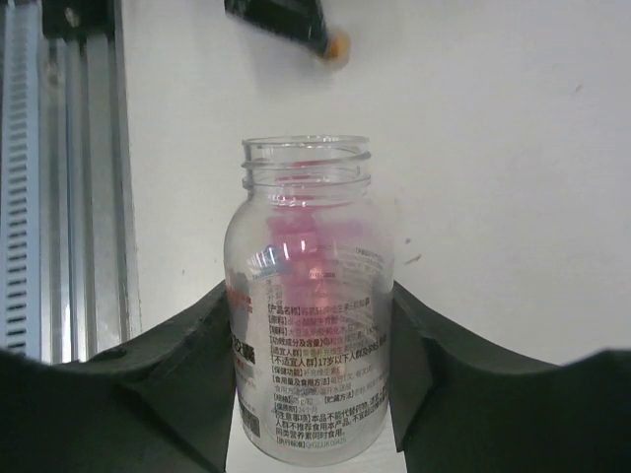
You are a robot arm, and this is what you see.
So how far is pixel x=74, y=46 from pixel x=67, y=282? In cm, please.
approx. 24.1 cm
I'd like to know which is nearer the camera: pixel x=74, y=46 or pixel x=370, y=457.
pixel x=370, y=457
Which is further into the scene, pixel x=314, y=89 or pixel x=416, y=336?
pixel x=314, y=89
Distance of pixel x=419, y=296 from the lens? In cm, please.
approx. 30.8 cm
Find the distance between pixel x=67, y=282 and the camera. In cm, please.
approx. 33.4 cm
